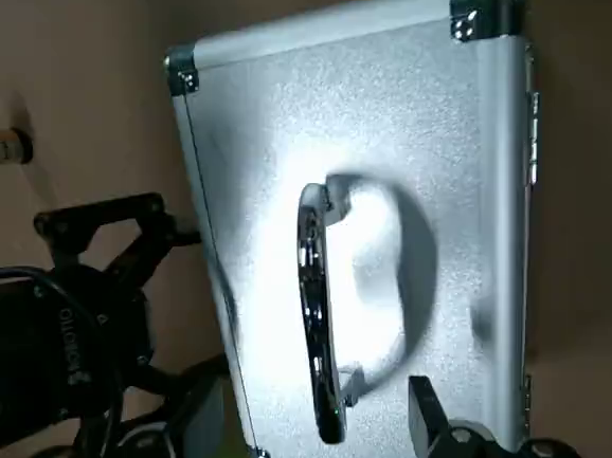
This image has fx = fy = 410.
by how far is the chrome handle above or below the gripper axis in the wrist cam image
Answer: 3 cm up
